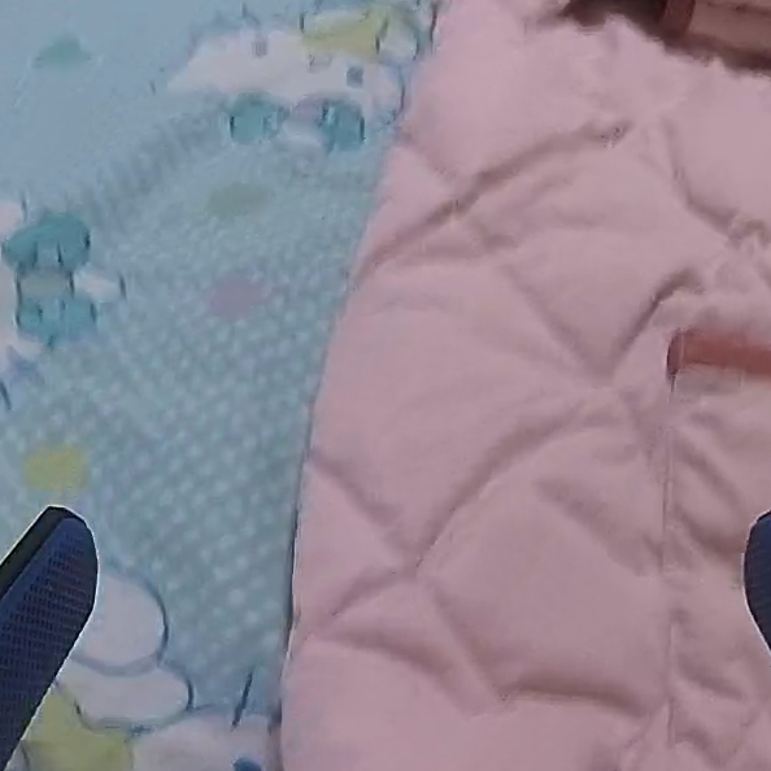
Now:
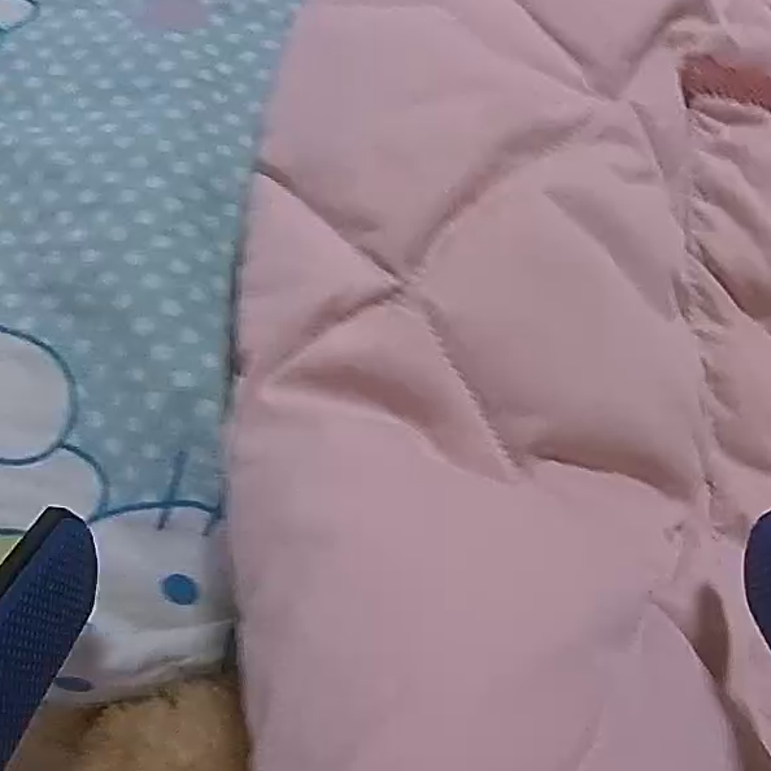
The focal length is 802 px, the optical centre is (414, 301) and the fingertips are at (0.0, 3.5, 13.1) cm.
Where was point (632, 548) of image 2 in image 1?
[584, 765]
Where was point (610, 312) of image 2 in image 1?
[583, 578]
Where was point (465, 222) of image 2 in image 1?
[467, 513]
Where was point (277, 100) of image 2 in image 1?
[323, 397]
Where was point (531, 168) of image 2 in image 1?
[524, 462]
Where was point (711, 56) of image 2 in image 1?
[695, 331]
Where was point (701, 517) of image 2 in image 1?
[658, 729]
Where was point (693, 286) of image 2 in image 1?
[665, 541]
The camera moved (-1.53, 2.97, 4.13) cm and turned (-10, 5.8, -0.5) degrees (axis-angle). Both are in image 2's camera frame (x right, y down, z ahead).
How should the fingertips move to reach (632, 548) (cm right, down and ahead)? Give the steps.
Same point in image 1: (584, 765)
Lens distortion: too large to triangulate
Estimated depth: about 12.0 cm
Right of the camera: about 3.5 cm
Down from the camera: about 3.9 cm
From the fingertips = (right, down, depth) - fingertips = (3.5, 3.9, 12.0) - (0.0, 3.5, 13.1) = (3.5, 0.4, -1.1) cm
Between the fingers? maybe
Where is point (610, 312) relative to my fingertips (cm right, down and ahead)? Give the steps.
Same point in image 1: (583, 578)
Lens distortion: noticeable, but triangulation still works here
With the camera's turn undone = (583, 578) rotated by (10, -5.8, 0.5) degrees = (492, 427)
Parallax in x = 492 - 610 = -118 px
Pixels from centre = 492 - 414 = 78 px
Depth = (focal length * move right - pixels from centre * move ahead) / parallax = (802 * (-1.53) - 78 * 4.13) / (-118) = (-1227.06 - 322.14) / (-118) = -1549.2 / (-118) = 13.1 cm
Right of the camera = (x - centre x) * depth / focal length = (610 - 414) * 13.1 / 802 = 3.2 cm
Down from the camera = (y - centre y) * depth / focal length = (312 - 301) * 13.1 / 802 = 0.2 cm
From the fingertips = (right, down, depth) - fingertips = (3.2, 0.2, 13.1) - (0.0, 3.5, 13.1) = (3.2, -3.3, 0.0) cm
Between the fingers? no
